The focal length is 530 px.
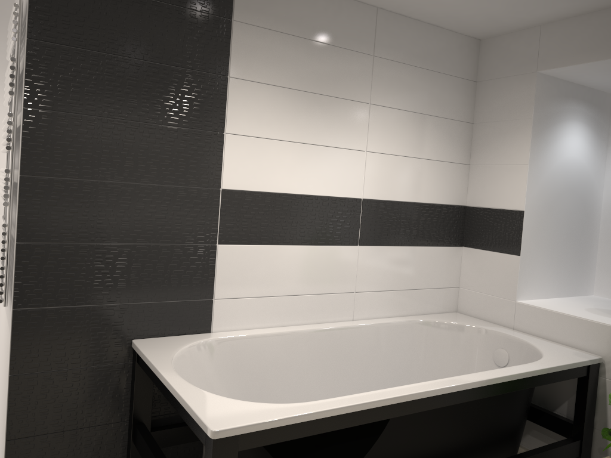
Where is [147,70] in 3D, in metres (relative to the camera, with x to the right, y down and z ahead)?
(-0.72, -0.65, 2.42)

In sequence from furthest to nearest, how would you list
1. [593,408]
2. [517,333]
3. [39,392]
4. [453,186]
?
[453,186] → [517,333] → [593,408] → [39,392]

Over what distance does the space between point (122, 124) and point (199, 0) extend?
0.71m

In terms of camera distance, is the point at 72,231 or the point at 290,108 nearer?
the point at 72,231

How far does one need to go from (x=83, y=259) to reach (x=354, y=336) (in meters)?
1.54

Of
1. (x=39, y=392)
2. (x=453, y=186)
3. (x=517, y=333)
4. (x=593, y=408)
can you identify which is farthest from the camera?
(x=453, y=186)

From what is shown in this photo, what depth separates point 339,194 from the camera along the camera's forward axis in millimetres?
3039

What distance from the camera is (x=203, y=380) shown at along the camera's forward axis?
2.48 metres

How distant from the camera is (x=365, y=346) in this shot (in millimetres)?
3089

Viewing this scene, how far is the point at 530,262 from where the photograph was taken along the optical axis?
3.29 m

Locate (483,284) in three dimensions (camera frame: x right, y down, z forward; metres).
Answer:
(1.16, 0.47, 3.46)

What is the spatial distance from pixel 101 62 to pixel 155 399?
1.59 metres

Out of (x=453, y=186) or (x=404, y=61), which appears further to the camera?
(x=453, y=186)

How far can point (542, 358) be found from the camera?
265 centimetres

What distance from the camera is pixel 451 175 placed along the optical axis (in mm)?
3508

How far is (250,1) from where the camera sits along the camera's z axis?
2.66 metres

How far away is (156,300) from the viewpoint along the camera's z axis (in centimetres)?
252

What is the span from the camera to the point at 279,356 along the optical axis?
2784 mm

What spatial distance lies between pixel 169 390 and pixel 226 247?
88cm

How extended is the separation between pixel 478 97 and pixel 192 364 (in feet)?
8.19

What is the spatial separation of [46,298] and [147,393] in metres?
0.64

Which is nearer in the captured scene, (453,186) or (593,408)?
(593,408)

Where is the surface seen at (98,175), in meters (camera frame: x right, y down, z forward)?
(-0.92, -0.16, 2.34)
